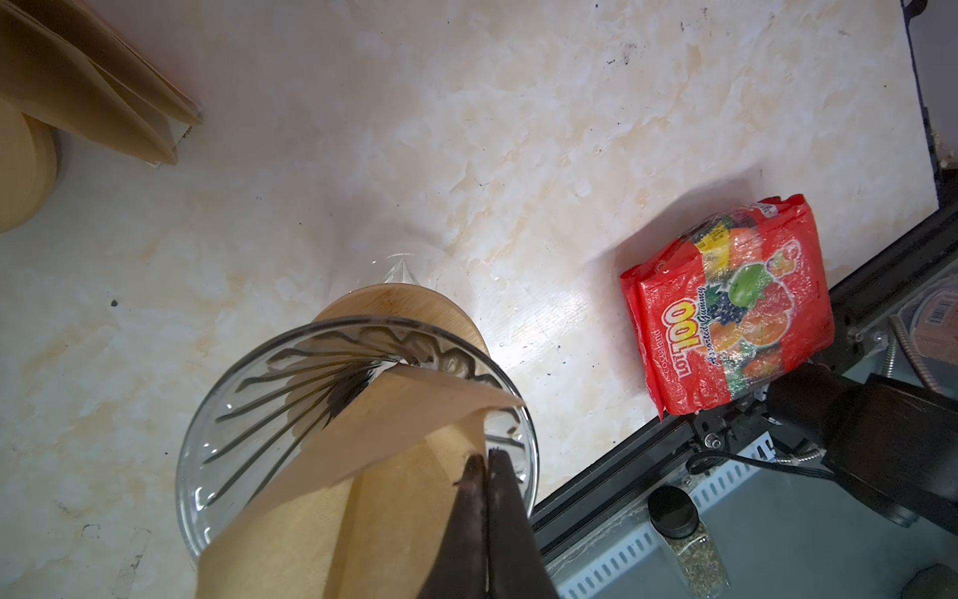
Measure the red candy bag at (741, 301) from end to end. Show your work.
Real span ≈ 16.0 cm
Opposite edges: (636, 335), (825, 276)
Span in the image = √((825 - 636)² + (335 - 276)²) = 198 px
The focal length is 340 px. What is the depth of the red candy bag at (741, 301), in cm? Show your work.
Depth = focal length · real span / span in the image = 340 · 16.0 / 198 = 27.5 cm
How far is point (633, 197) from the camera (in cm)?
29.4
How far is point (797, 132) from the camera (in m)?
0.309
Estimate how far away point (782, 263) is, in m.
0.271
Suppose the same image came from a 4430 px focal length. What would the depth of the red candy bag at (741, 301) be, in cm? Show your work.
Depth = focal length · real span / span in the image = 4430 · 16.0 / 198 = 358.0 cm
